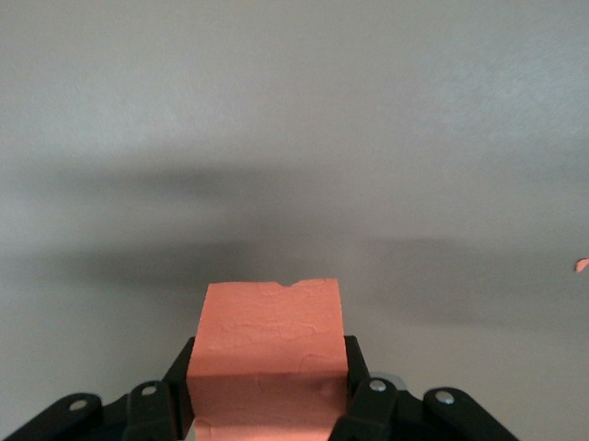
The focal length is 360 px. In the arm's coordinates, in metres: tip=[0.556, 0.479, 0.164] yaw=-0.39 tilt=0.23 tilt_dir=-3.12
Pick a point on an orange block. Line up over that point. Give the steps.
Orange block: at (269, 367)
Spot straight below the gripper: (273, 351)
Offset right in the image ~ 0.009 m
Offset up in the image ~ 0.019 m, after correcting for the viewing angle (in raw pixels, the point is below the landing spot)
Image right, in the arm's axes = (cos(yaw), sin(yaw)) = (cos(-0.39), sin(-0.39)) = (0.925, -0.380)
Image up, in the arm's axes = (-sin(yaw), cos(yaw)) = (0.380, 0.925)
Move = offset right * image right + offset up * image up = 0.009 * (0.925, -0.380) + 0.019 * (0.380, 0.925) = (0.016, 0.014) m
New position = tip + move = (0.556, 0.479) + (0.016, 0.014) = (0.572, 0.493) m
Distance to move = sqrt(0.016**2 + 0.014**2) = 0.021 m
Lined up before moving (within 0.02 m)? 0.021 >= 0.02, so no
